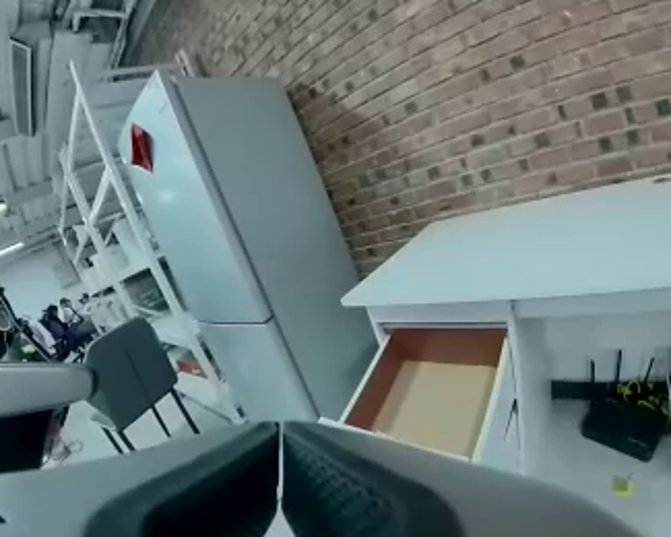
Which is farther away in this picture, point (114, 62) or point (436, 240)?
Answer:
point (114, 62)
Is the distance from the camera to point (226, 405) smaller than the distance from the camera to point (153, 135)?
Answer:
No.
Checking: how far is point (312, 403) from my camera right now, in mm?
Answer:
1094
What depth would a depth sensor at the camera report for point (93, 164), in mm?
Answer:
1846
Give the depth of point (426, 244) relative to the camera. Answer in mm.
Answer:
939
